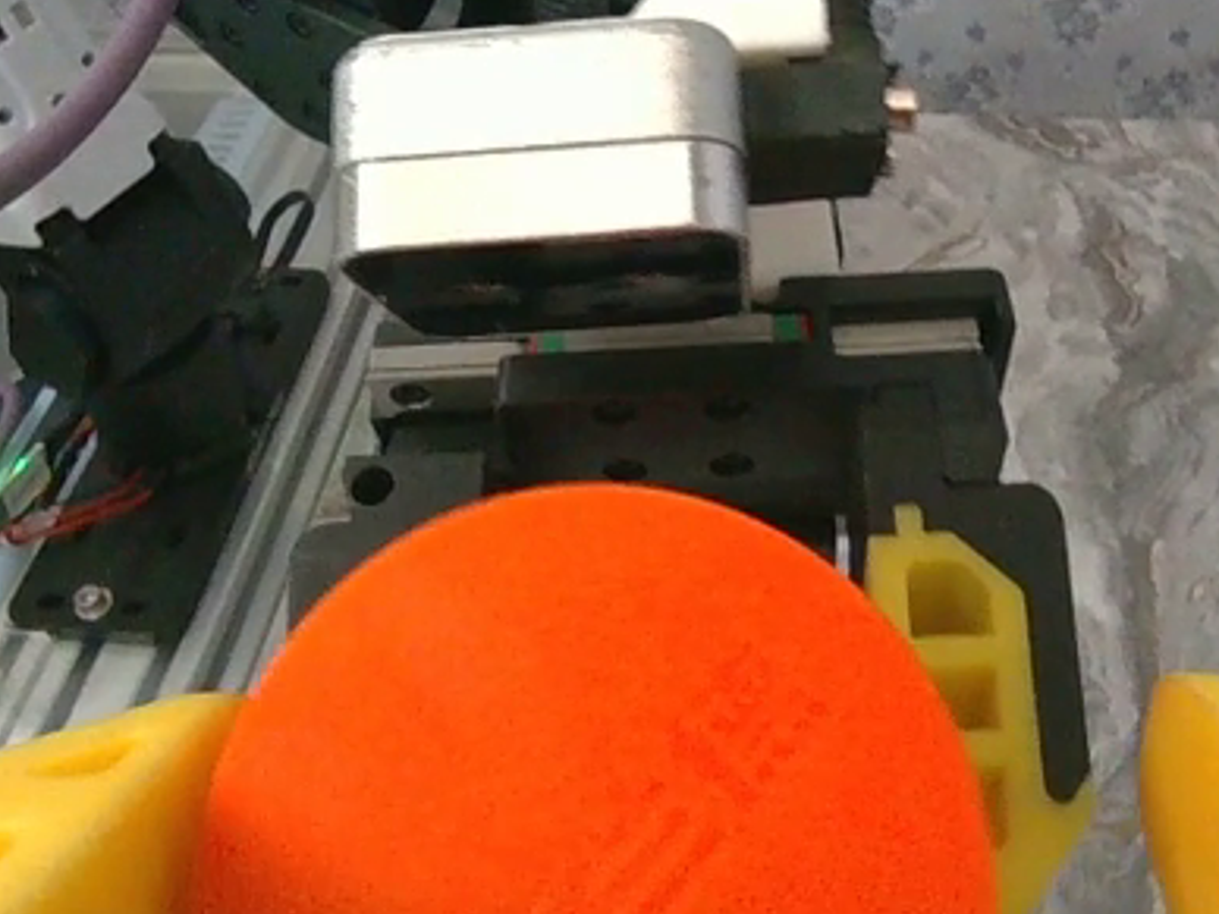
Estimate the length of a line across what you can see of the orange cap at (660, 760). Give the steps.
Actual size: about 4.7 cm
Edges: (221, 760), (966, 760)
Size in the image = 966 - 221 = 745 px
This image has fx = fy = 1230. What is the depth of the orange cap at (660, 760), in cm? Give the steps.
Depth = focal length * actual size / size in the image = 1230 * 4.7 / 745 = 7.8 cm
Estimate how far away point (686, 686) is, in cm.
7.8
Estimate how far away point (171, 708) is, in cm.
8.7
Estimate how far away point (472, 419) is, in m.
0.183
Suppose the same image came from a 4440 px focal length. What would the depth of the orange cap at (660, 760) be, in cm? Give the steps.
Depth = focal length * actual size / size in the image = 4440 * 4.7 / 745 = 28.0 cm
